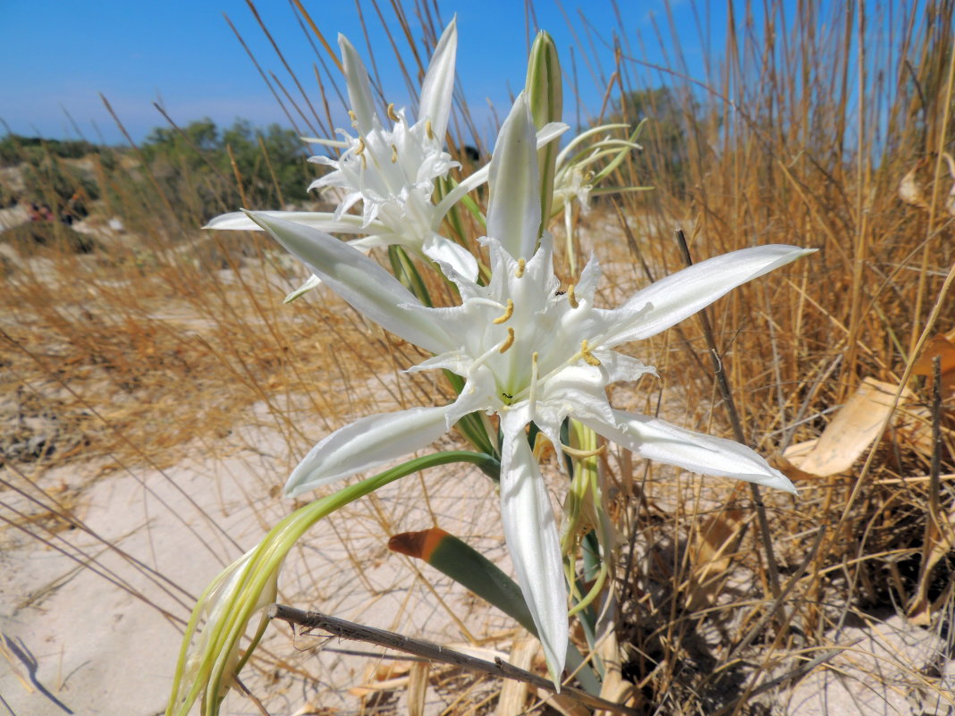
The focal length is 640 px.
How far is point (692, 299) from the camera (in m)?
0.13
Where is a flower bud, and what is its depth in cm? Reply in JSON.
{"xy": [545, 111], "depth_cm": 15.4}
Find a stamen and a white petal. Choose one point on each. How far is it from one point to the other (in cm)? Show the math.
Stamen: at (533, 384), depth ≈ 12.4 cm
White petal: at (533, 545), depth ≈ 11.8 cm
Gap in the image plane ≈ 2.9 cm
Depth gap = 12.4 - 11.8 = 0.6 cm
Total distance = √(gap in the image plane² + depth gap²) = √(2.9² + 0.6²) = 3.0 cm
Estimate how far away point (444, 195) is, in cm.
16.8
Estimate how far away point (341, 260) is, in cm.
12.3
